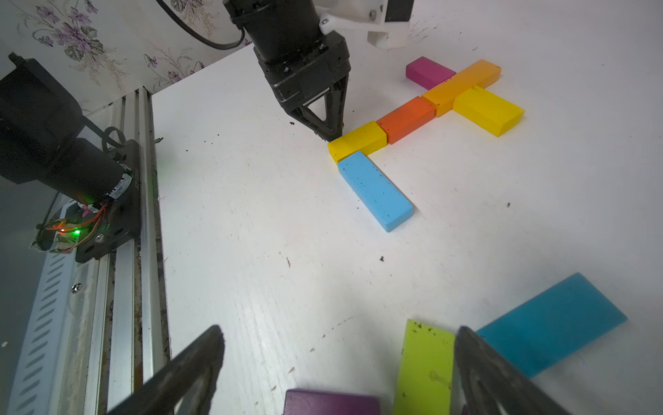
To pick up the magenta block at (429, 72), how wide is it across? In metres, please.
0.035 metres
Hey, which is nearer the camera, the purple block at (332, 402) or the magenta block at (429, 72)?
The purple block
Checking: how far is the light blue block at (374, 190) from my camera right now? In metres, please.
0.217 metres
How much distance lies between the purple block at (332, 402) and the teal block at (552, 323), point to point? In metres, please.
0.141 metres
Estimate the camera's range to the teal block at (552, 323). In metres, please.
0.141 metres
